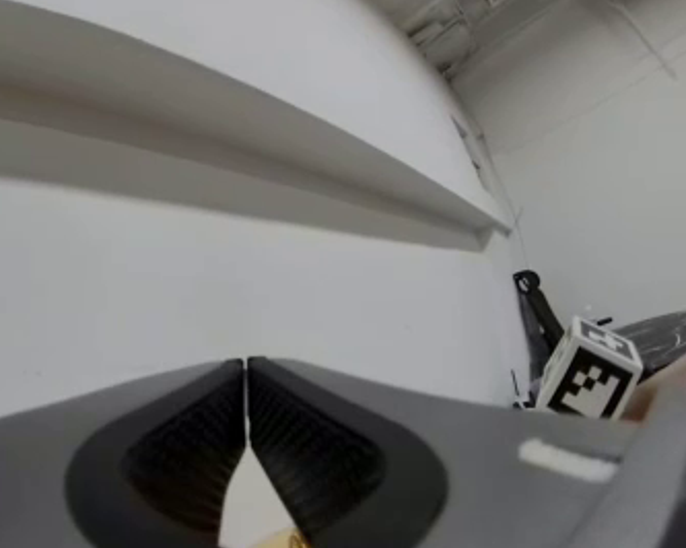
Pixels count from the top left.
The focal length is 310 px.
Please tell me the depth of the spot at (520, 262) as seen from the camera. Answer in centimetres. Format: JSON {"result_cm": 253.6}
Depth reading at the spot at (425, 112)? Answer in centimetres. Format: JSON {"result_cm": 137.8}
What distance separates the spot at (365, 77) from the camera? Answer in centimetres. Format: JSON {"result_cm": 88.1}
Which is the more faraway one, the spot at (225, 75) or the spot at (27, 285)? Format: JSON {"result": "spot at (225, 75)"}
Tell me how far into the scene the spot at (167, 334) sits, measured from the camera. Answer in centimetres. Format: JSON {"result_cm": 39.7}
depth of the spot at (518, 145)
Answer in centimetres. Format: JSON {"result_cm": 263.3}
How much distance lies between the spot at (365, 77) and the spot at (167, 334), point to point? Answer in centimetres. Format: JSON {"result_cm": 92.2}
